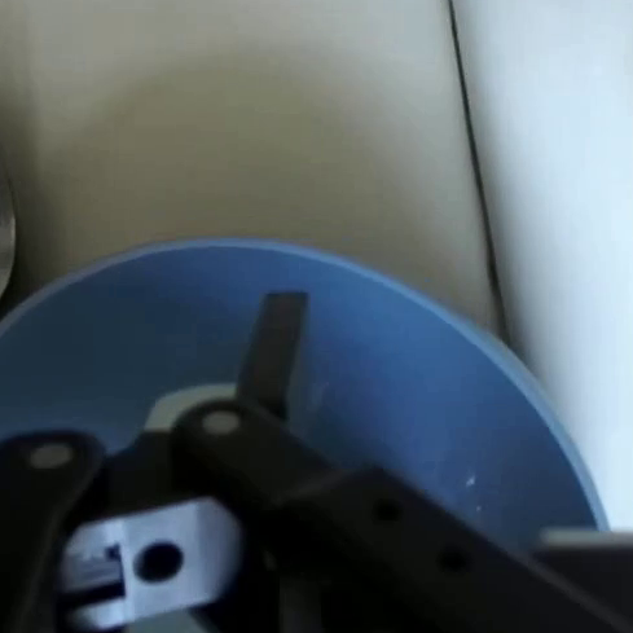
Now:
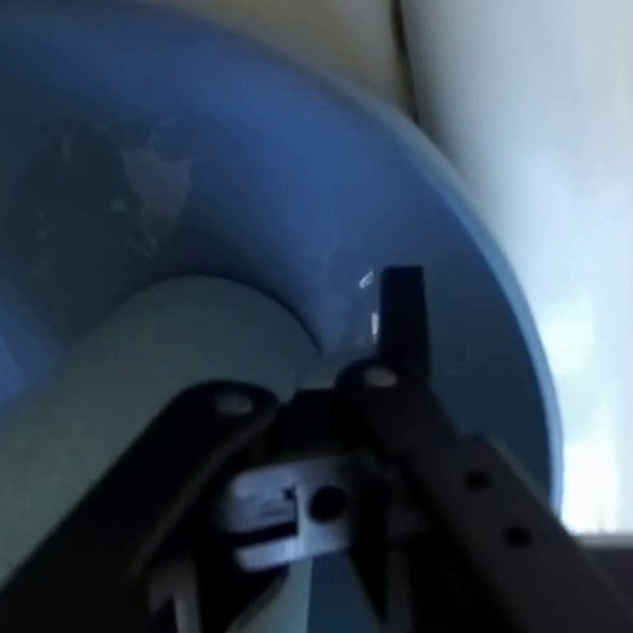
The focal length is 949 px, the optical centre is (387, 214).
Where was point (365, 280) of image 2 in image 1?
[471, 480]
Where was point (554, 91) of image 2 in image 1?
[615, 320]
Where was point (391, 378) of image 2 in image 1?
on the gripper
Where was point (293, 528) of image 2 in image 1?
on the gripper
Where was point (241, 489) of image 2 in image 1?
on the gripper
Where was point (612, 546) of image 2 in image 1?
on the gripper
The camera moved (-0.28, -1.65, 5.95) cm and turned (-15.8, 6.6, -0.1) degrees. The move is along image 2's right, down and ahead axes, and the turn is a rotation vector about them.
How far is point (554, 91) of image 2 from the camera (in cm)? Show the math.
Same point in image 1: (615, 320)
Lens distortion: small
With the camera's turn undone = (615, 320) rotated by (15.8, -6.6, 0.1) degrees = (503, 57)
Parallax in x = 503 - 554 = -51 px
Pixels from centre = 503 - 387 = 116 px
Depth = (focal length × move right - pixels from centre × move ahead) / parallax = (949 × (-0.28) - 116 × 5.95) / (-51) = (-265.72 - 690.2) / (-51) = -955.92 / (-51) = 18.7 cm
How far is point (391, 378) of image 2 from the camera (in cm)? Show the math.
Same point in image 1: it moves with the camera, so can't triangulate
Estimated depth ≈ 12.4 cm
